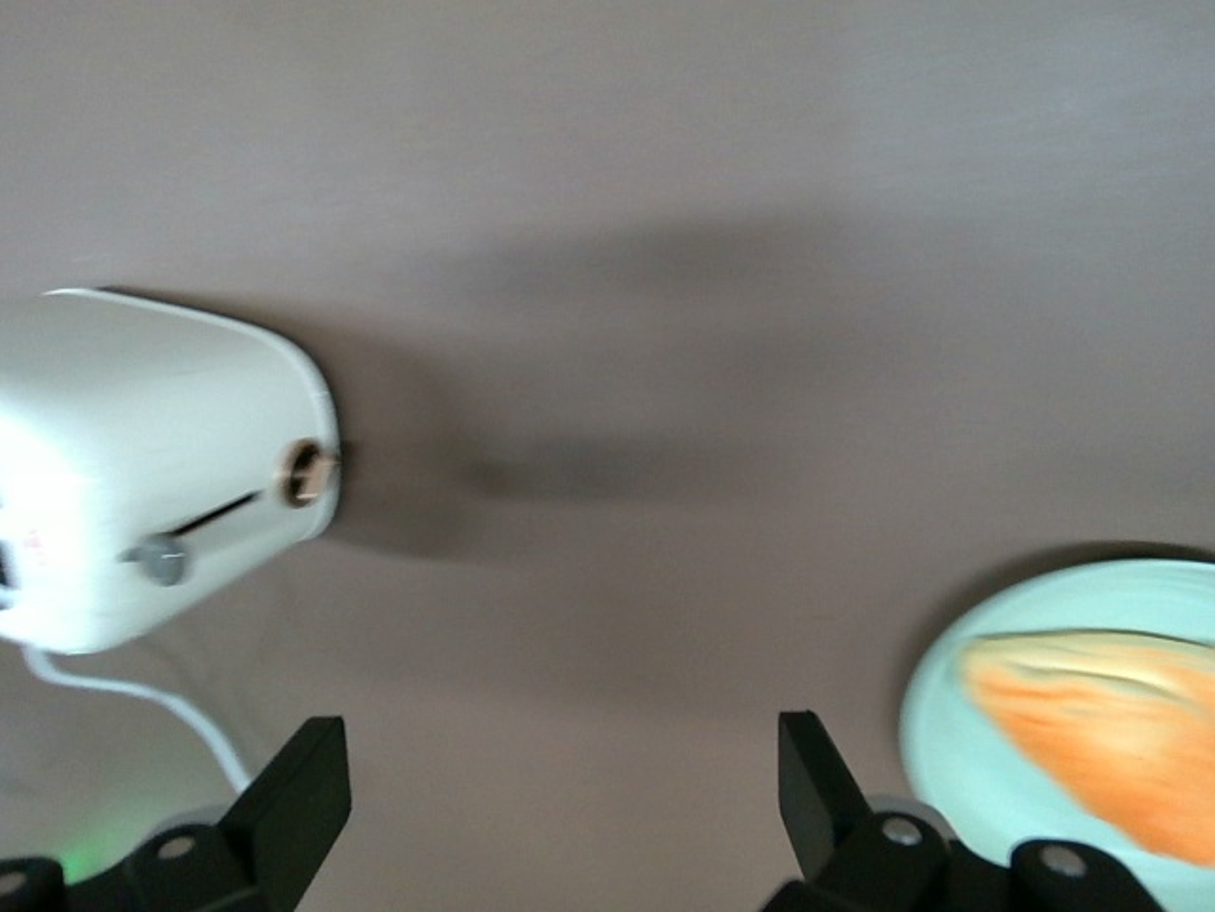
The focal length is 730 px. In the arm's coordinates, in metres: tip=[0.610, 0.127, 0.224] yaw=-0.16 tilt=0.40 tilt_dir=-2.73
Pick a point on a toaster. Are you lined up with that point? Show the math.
Toaster: pixel (135, 418)
Where the gripper would land: (750, 418)
Gap right in the picture ≈ -0.248 m
Gap up in the picture ≈ 0.016 m
Picture right, in the arm's axes = (cos(yaw), sin(yaw)) = (cos(-0.16), sin(-0.16)) = (0.987, -0.159)
Picture up, in the arm's axes = (-sin(yaw), cos(yaw)) = (0.159, 0.987)
Move = gap right · picture right + gap up · picture up = -0.248 · (0.987, -0.159) + 0.016 · (0.159, 0.987) = (-0.242, 0.055) m
New position = tip + move = (0.610, 0.127) + (-0.242, 0.055) = (0.368, 0.182) m
Distance to move = √((-0.242)² + 0.055²) = 0.248 m
Lined up (within 0.02 m)? 0.248 ≥ 0.02, so no
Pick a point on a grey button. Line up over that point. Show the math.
Grey button: pixel (162, 559)
Where the gripper would land: (750, 418)
Gap right in the picture ≈ -0.221 m
Gap up in the picture ≈ -0.038 m
Picture right, in the arm's axes = (cos(yaw), sin(yaw)) = (cos(-0.16), sin(-0.16)) = (0.987, -0.159)
Picture up, in the arm's axes = (-sin(yaw), cos(yaw)) = (0.159, 0.987)
Move = gap right · picture right + gap up · picture up = -0.221 · (0.987, -0.159) + (-0.038) · (0.159, 0.987) = (-0.224, -0.002) m
New position = tip + move = (0.610, 0.127) + (-0.224, -0.002) = (0.386, 0.125) m
Distance to move = √((-0.224)² + (-0.002)²) = 0.224 m
Lined up before the move (within 0.02 m)? 0.224 ≥ 0.02, so no
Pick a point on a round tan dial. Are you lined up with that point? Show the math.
Round tan dial: pixel (304, 474)
Where the gripper would land: (750, 418)
Gap right in the picture ≈ -0.235 m
Gap up in the picture ≈ -0.037 m
Picture right, in the arm's axes = (cos(yaw), sin(yaw)) = (cos(-0.16), sin(-0.16)) = (0.987, -0.159)
Picture up, in the arm's axes = (-sin(yaw), cos(yaw)) = (0.159, 0.987)
Move = gap right · picture right + gap up · picture up = -0.235 · (0.987, -0.159) + (-0.037) · (0.159, 0.987) = (-0.238, 0.001) m
New position = tip + move = (0.610, 0.127) + (-0.238, 0.001) = (0.372, 0.128) m
Distance to move = √((-0.238)² + 0.001²) = 0.238 m
Lined up (within 0.02 m)? 0.238 ≥ 0.02, so no
